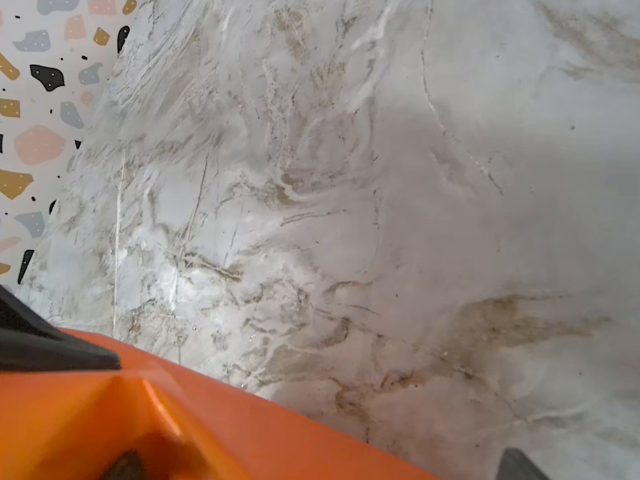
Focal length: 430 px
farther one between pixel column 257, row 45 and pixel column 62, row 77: pixel column 62, row 77
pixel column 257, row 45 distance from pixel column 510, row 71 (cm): 23
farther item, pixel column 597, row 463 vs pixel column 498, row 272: pixel column 498, row 272
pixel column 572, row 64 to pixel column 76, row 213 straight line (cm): 54
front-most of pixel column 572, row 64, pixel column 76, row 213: pixel column 572, row 64
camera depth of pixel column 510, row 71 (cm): 21
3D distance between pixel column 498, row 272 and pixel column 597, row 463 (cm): 7
